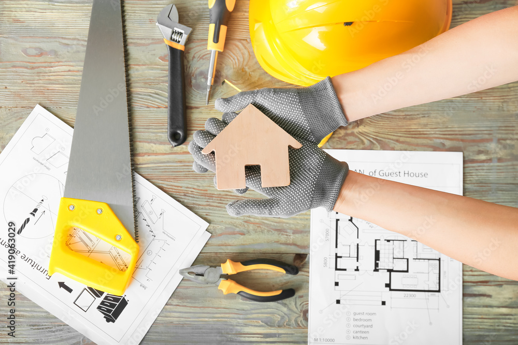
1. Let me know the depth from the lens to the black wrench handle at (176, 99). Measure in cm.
55.2 cm
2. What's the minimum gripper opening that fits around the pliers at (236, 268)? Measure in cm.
4.9 cm
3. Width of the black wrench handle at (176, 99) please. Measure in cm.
2.5 cm
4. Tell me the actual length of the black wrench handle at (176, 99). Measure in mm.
145 mm
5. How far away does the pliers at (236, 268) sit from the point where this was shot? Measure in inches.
21.7 in
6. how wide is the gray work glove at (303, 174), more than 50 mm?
Yes
